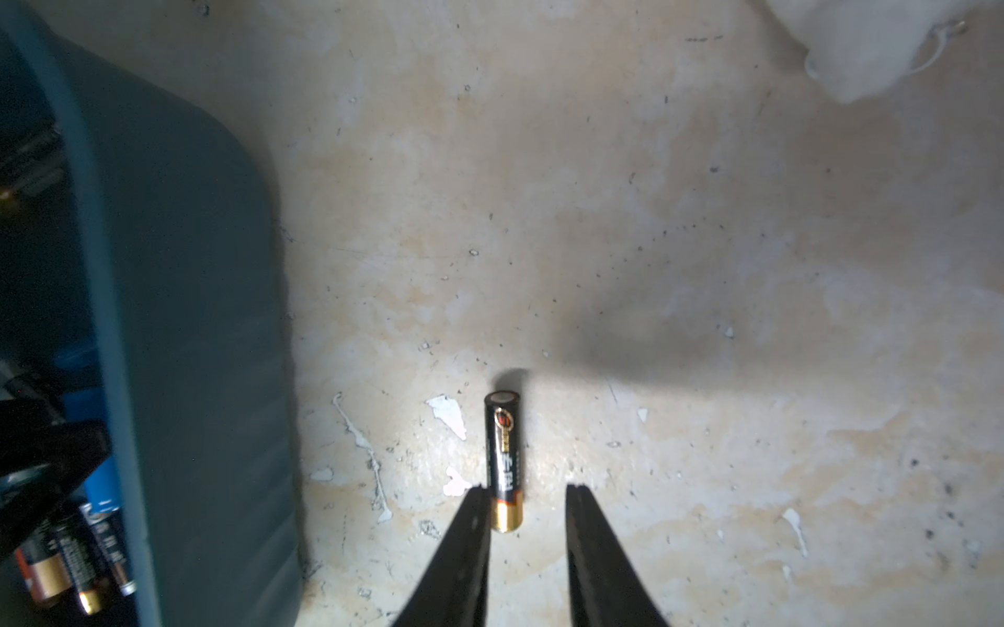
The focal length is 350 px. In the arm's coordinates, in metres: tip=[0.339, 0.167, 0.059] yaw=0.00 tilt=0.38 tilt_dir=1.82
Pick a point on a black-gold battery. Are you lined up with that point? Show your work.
Black-gold battery: at (503, 450)
Going straight down, the gripper lands at: (534, 431)
Error right in the picture ≈ -0.011 m
Error up in the picture ≈ -0.001 m
Picture right, in the arm's axes = (cos(yaw), sin(yaw)) = (cos(0.00), sin(0.00)) = (1.000, 0.000)
Picture up, in the arm's axes = (-sin(yaw), cos(yaw)) = (0.000, 1.000)
Move = error right × picture right + error up × picture up = -0.011 × (1.000, 0.000) + (-0.001) × (0.000, 1.000) = (-0.011, -0.001) m
New position = tip + move = (0.339, 0.167) + (-0.011, -0.001) = (0.328, 0.166) m
Distance to move = √((-0.011)² + (-0.001)²) = 0.011 m
Lined up (within 0.02 m)? 0.011 < 0.02, so yes
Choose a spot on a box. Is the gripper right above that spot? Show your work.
Box: at (190, 326)
Going straight down, the gripper lands at: (534, 431)
Error right in the picture ≈ -0.091 m
Error up in the picture ≈ 0.046 m
Picture right, in the arm's axes = (cos(yaw), sin(yaw)) = (cos(0.00), sin(0.00)) = (1.000, 0.000)
Picture up, in the arm's axes = (-sin(yaw), cos(yaw)) = (0.000, 1.000)
Move = error right × picture right + error up × picture up = -0.091 × (1.000, 0.000) + 0.046 × (0.000, 1.000) = (-0.091, 0.046) m
New position = tip + move = (0.339, 0.167) + (-0.091, 0.046) = (0.248, 0.213) m
Distance to move = √((-0.091)² + 0.046²) = 0.102 m
Lined up (within 0.02 m)? 0.102 ≥ 0.02, so no
